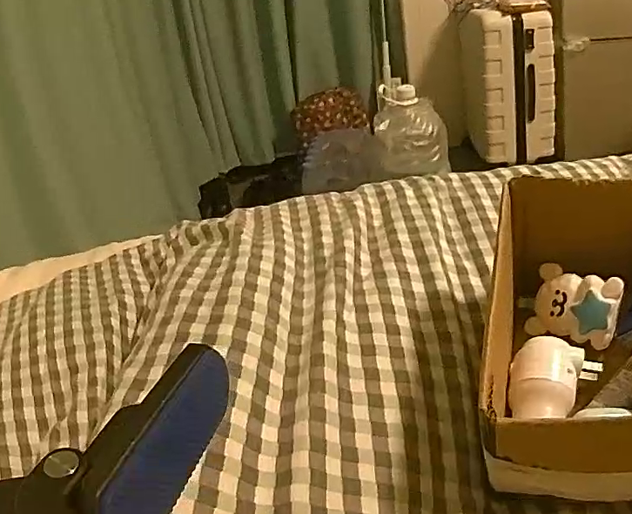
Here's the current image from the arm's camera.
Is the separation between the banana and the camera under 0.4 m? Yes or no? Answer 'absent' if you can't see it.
absent
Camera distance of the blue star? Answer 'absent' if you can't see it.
0.31 m.
